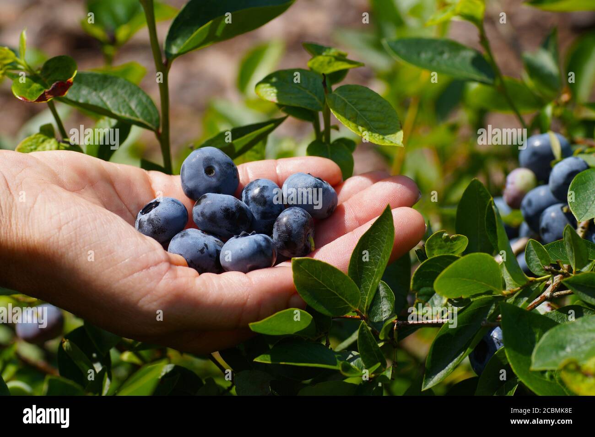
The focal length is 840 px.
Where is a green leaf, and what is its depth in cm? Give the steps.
Position in the image: (442, 57)
Opposite edges: (384, 43), (493, 71)
Size in the image = √((493 - 384)² + (71 - 43)²) = 113 px
Physical size ≈ 4.4 cm
Distance = focal length · physical size / size in the image = 840 · 4.4 / 113 = 32.7 cm
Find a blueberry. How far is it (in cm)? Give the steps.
Position in the image: (208, 173)
Opposite edges: (180, 174), (237, 172)
Size in the image = √((237 - 180)² + (174 - 172)²) = 57 px
Physical size ≈ 2.0 cm
Distance = focal length · physical size / size in the image = 840 · 2.0 / 57 = 29.5 cm
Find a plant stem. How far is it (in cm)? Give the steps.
Position in the image: (499, 75)
Opposite edges: (479, 26), (524, 128)
Size in the image = √((524 - 479)² + (128 - 26)²) = 111 px
Physical size ≈ 4.4 cm
Distance = focal length · physical size / size in the image = 840 · 4.4 / 111 = 33.3 cm
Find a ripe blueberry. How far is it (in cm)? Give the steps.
Position in the image: (221, 215)
Opposite edges: (192, 208), (251, 223)
Size in the image = √((251 - 192)² + (223 - 208)²) = 61 px
Physical size ≈ 2.1 cm
Distance = focal length · physical size / size in the image = 840 · 2.1 / 61 = 28.9 cm
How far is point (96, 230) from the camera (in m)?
0.264
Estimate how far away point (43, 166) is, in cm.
29.1
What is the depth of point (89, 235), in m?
0.262
